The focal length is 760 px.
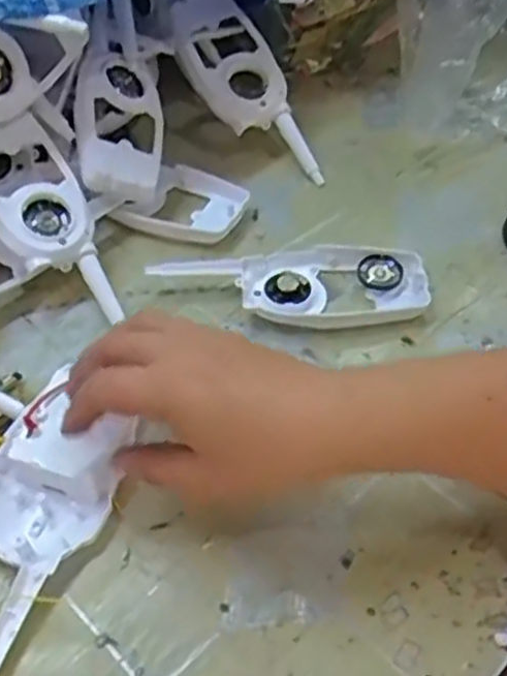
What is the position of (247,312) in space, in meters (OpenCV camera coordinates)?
(-0.004, -0.015, 0.457)

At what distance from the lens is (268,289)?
18.21 inches

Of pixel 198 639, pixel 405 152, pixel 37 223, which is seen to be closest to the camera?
pixel 198 639

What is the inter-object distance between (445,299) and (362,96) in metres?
0.23

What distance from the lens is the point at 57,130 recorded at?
49.3 centimetres

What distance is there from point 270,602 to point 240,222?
0.26m

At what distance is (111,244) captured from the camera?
1.685 ft

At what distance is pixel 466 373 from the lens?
316 millimetres

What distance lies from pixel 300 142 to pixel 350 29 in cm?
14.5

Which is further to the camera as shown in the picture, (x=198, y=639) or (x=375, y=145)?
(x=375, y=145)

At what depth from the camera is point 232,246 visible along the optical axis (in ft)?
1.68

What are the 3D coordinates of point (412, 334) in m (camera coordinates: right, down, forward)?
(0.094, -0.002, 0.449)

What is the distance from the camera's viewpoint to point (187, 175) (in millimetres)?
536

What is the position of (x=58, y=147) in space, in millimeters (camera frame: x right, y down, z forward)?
(-124, -121, 489)

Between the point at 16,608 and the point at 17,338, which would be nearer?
the point at 16,608

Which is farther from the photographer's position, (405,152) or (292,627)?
(405,152)

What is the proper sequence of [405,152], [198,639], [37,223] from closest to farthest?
[198,639] < [37,223] < [405,152]

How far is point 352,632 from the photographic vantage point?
338 millimetres

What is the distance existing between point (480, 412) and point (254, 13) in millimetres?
377

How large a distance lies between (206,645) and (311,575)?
5.8 cm

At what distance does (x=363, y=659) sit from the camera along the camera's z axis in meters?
0.33

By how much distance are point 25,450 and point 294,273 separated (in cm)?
19.5

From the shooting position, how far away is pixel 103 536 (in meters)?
0.38
